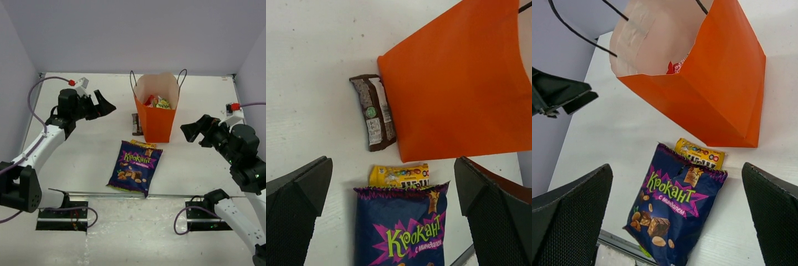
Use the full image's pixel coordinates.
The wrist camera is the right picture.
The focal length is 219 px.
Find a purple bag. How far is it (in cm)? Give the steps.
Location: (675, 210)
Edge pixels: (650, 255), (691, 162)
Size in pixels = √((691 − 650)² + (255 − 162)²) = 102 px
Physical size ≈ 19.7 cm
Distance from the camera = focal length × physical size ÷ size in pixels = 219 × 19.7 ÷ 102 = 42.3 cm
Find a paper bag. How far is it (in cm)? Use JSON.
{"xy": [714, 88], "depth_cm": 27.3}
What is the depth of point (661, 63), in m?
0.40
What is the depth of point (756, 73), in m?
0.40
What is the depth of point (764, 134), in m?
0.42
